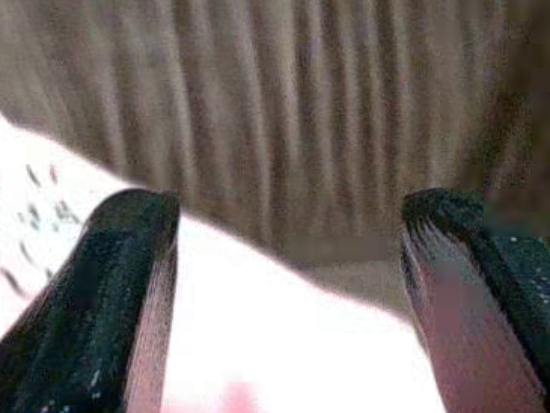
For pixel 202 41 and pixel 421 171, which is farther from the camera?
pixel 421 171

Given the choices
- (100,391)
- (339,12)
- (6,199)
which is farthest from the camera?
(339,12)

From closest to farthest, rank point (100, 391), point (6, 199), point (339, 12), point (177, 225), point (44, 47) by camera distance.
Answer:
point (100, 391)
point (177, 225)
point (6, 199)
point (44, 47)
point (339, 12)

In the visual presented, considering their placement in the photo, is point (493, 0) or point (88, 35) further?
point (493, 0)

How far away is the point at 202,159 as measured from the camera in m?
0.49

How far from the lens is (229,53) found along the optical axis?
475 millimetres

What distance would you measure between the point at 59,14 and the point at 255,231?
0.816 ft

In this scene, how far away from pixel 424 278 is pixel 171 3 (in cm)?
39.6

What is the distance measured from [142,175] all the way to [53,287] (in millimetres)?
412

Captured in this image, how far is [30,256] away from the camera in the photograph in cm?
30.0

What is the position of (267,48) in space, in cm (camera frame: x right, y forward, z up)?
(-0.7, 48.7, 12.7)

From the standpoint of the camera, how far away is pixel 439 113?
54.9cm

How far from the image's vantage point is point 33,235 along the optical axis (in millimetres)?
308

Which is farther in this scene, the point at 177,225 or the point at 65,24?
the point at 65,24

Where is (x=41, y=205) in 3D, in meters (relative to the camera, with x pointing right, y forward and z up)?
(-0.124, 0.320, 0.000)

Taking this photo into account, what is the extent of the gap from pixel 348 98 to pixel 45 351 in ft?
1.59

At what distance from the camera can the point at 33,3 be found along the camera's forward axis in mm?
394

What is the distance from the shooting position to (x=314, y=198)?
0.56 metres

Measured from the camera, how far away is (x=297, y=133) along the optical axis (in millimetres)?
523

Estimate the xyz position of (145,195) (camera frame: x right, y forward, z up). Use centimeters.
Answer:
(-1.9, 8.8, 0.2)

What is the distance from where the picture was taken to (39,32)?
39.9cm

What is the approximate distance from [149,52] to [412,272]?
38.2 cm

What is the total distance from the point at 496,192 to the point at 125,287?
0.55 meters
